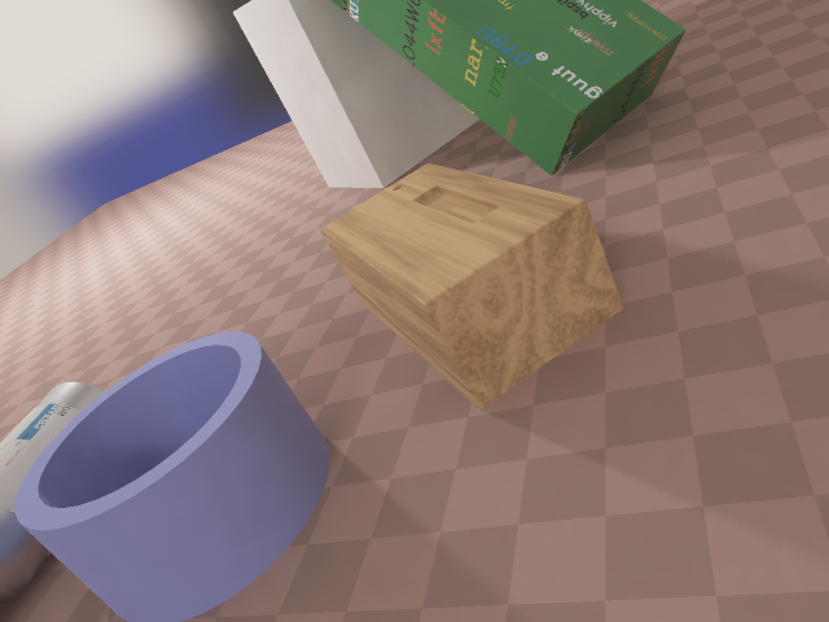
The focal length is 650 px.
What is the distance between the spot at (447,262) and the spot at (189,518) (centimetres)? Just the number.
11.3
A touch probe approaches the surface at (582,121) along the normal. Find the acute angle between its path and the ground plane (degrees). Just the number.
43
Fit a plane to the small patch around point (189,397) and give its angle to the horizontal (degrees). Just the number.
90
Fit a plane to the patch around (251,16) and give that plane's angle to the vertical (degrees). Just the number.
0
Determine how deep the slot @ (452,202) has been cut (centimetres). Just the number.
0.3
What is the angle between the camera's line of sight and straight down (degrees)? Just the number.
63
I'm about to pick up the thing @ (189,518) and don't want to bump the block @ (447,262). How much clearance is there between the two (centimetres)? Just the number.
5.0
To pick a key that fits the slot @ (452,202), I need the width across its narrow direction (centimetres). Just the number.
1.3
